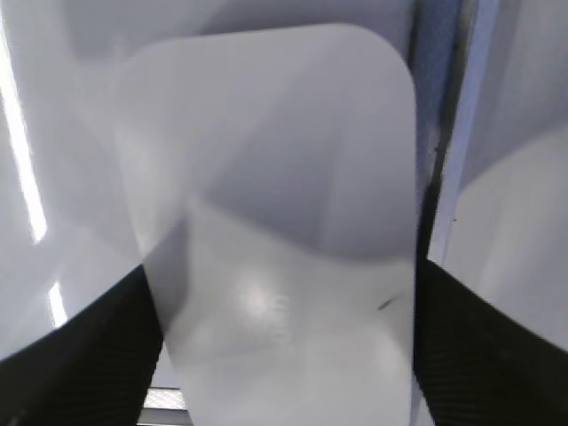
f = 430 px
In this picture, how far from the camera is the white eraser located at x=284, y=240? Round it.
4 inches
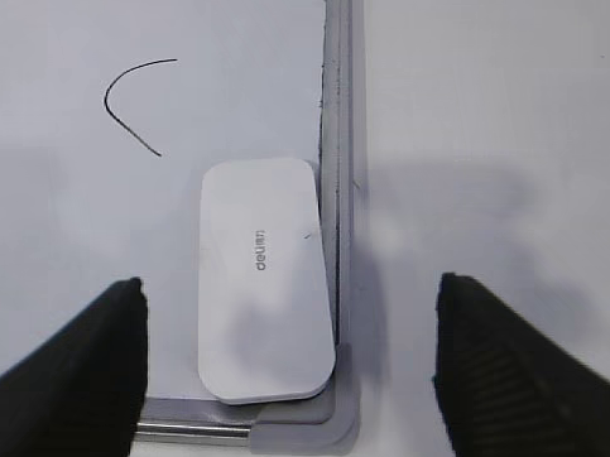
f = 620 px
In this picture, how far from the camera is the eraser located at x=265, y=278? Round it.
12 inches
